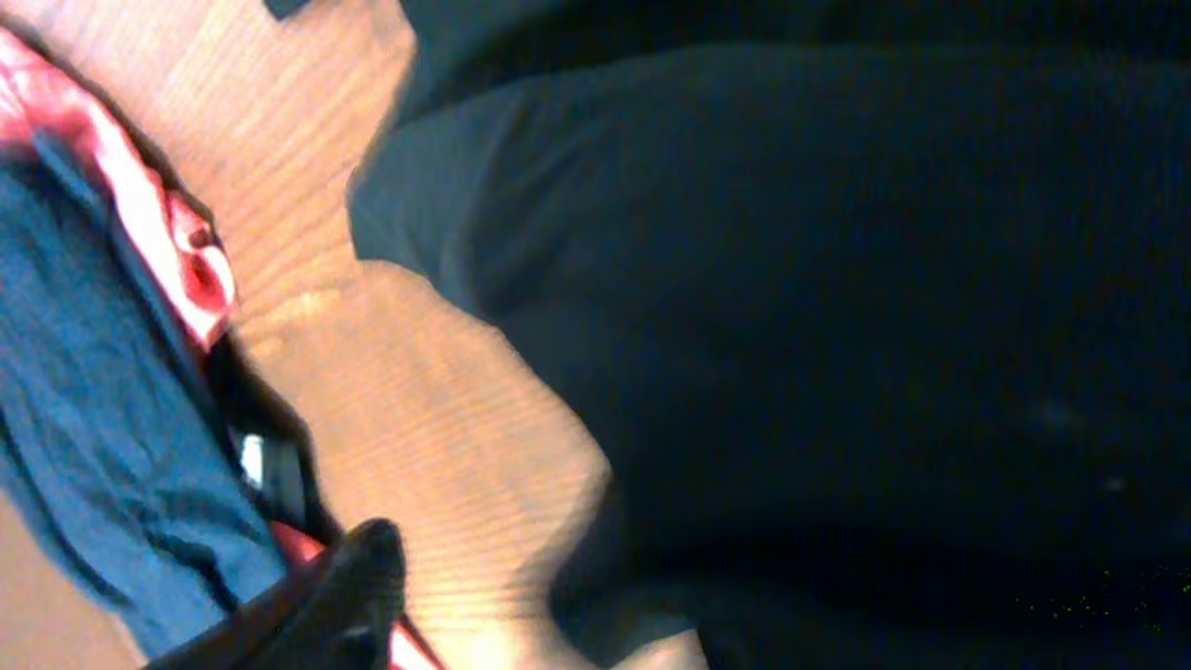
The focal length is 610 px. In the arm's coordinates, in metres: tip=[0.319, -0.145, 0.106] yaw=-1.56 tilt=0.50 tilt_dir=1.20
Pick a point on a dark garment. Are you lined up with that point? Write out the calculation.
Dark garment: at (816, 242)
Going straight down, the gripper lands at: (761, 356)
Offset right in the image ≈ 0.013 m
Offset up in the image ≈ 0.038 m
Image right, in the arm's axes = (cos(yaw), sin(yaw)) = (cos(-1.56), sin(-1.56)) = (0.011, -1.000)
Image up, in the arm's axes = (-sin(yaw), cos(yaw)) = (1.000, 0.011)
Move = offset right · image right + offset up · image up = 0.013 · (0.011, -1.000) + 0.038 · (1.000, 0.011) = (0.038, -0.013) m
Goal = tip + move = (0.319, -0.145) + (0.038, -0.013) = (0.357, -0.158) m
Length of the move = √(0.038² + (-0.013)²) = 0.040 m
Lined up (within 0.02 m)? 0.040 ≥ 0.02, so no
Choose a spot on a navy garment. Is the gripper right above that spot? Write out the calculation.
Navy garment: at (121, 484)
Going straight down, the gripper lands at: (761, 356)
Offset right in the image ≈ -0.310 m
Offset up in the image ≈ -0.103 m
Image right, in the arm's axes = (cos(yaw), sin(yaw)) = (cos(-1.56), sin(-1.56)) = (0.011, -1.000)
Image up, in the arm's axes = (-sin(yaw), cos(yaw)) = (1.000, 0.011)
Move = offset right · image right + offset up · image up = -0.310 · (0.011, -1.000) + (-0.103) · (1.000, 0.011) = (-0.106, 0.309) m
Goal = tip + move = (0.319, -0.145) + (-0.106, 0.309) = (0.213, 0.164) m
Length of the move = √((-0.106)² + 0.309²) = 0.327 m
Lined up (within 0.02 m)? 0.327 ≥ 0.02, so no
